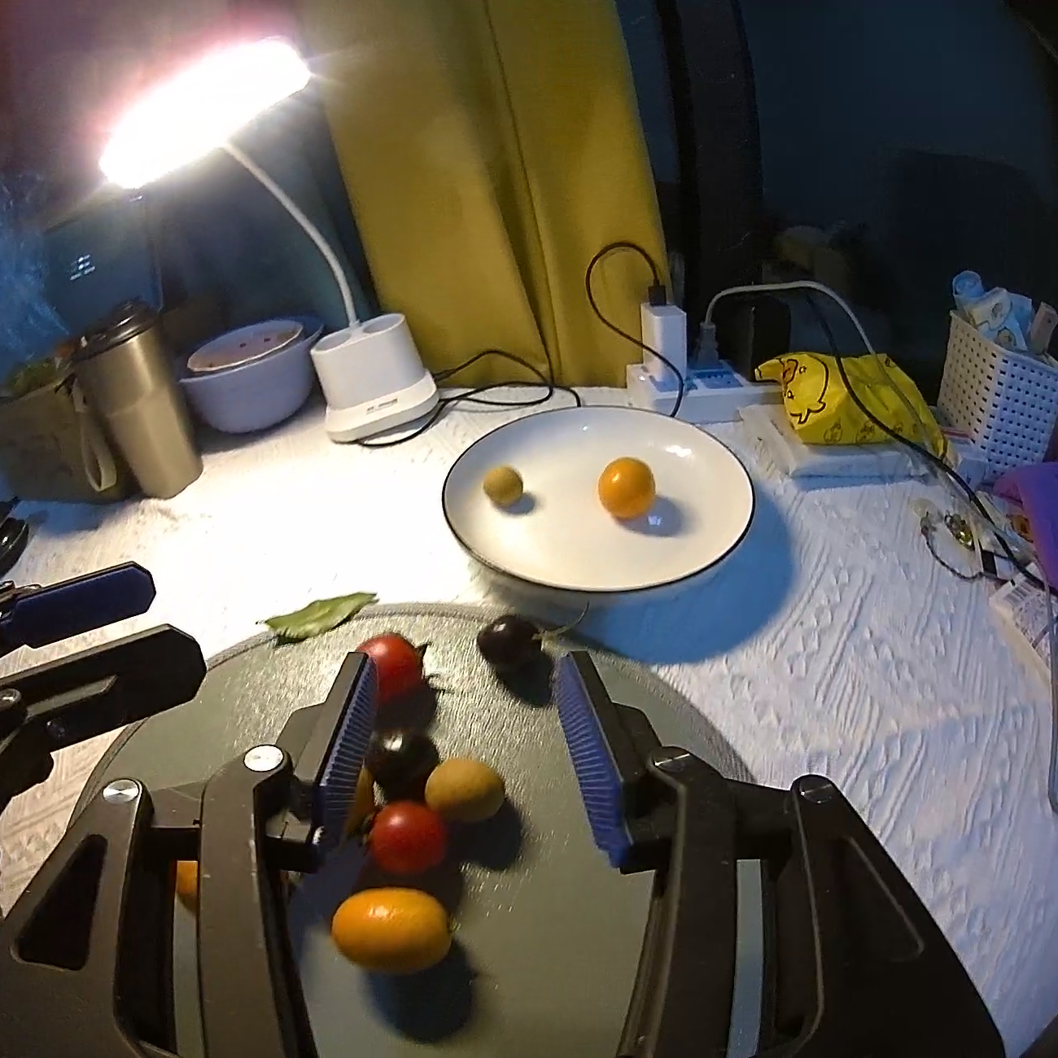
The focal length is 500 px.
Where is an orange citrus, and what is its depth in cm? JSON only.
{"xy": [627, 487], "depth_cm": 26.4}
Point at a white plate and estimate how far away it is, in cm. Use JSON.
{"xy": [710, 456], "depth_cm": 28.7}
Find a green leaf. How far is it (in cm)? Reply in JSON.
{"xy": [321, 615], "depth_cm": 26.2}
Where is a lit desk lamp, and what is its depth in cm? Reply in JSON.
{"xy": [377, 391], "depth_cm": 43.6}
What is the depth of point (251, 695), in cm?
22.4
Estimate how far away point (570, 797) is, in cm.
16.8
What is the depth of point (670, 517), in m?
0.276
